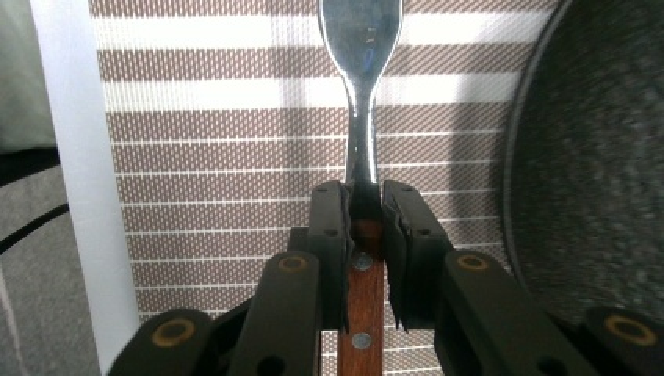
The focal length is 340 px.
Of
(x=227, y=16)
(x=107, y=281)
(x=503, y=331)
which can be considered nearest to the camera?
(x=503, y=331)

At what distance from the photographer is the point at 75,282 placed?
80.8 centimetres

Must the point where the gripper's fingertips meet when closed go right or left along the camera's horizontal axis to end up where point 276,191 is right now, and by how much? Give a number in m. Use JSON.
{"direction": "left", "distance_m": 0.032}

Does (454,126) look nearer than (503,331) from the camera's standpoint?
No

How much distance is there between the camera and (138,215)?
0.142 metres

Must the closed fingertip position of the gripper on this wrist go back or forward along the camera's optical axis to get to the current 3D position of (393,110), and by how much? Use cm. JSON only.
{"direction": "forward", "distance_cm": 2.6}

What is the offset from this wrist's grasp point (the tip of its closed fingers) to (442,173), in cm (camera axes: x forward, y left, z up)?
(3.4, -3.9, 1.3)

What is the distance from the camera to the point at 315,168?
0.142 m

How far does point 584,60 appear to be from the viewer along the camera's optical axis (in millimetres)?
123

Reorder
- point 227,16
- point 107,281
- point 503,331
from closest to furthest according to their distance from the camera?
point 503,331
point 227,16
point 107,281

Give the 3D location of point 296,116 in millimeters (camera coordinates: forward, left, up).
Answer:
(136, 14, 28)

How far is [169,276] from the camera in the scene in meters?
0.150

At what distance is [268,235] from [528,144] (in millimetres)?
110

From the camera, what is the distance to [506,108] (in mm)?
141

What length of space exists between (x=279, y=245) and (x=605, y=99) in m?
0.143

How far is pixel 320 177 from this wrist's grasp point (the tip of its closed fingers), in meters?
0.035

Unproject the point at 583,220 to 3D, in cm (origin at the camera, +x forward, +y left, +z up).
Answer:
(14.0, -10.4, -1.3)

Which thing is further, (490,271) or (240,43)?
(240,43)

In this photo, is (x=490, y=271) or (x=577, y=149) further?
(x=577, y=149)

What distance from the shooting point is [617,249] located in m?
0.143

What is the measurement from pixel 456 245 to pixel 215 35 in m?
0.133

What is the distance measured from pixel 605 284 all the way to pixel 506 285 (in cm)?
11.9

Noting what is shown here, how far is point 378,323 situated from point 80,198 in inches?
5.07

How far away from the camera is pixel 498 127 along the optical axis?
14.3cm

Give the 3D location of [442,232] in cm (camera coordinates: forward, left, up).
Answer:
(7.7, -2.5, -1.0)

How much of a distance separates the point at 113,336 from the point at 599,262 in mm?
217

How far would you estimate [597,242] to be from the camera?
0.465 ft
